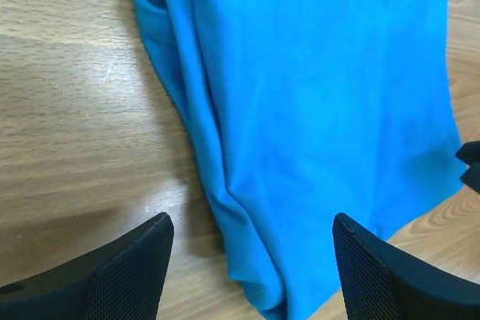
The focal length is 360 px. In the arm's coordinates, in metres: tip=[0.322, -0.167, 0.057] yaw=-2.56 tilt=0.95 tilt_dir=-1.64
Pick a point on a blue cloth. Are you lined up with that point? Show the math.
Blue cloth: at (299, 62)
Where the gripper would land, going straight down: (214, 207)
Error right in the image ~ 0.051 m
Error up in the image ~ 0.070 m
Image right, in the arm's axes = (cos(yaw), sin(yaw)) = (cos(-2.56), sin(-2.56)) = (-0.836, -0.549)
Image up, in the arm's axes = (-sin(yaw), cos(yaw)) = (0.549, -0.836)
Move = error right * image right + error up * image up = 0.051 * (-0.836, -0.549) + 0.070 * (0.549, -0.836) = (-0.004, -0.087) m
New position = tip + move = (0.322, -0.167) + (-0.004, -0.087) = (0.318, -0.254) m
Length of the move = sqrt((-0.004)**2 + (-0.087)**2) = 0.087 m
Lined up (within 0.02 m)? 0.087 >= 0.02, so no
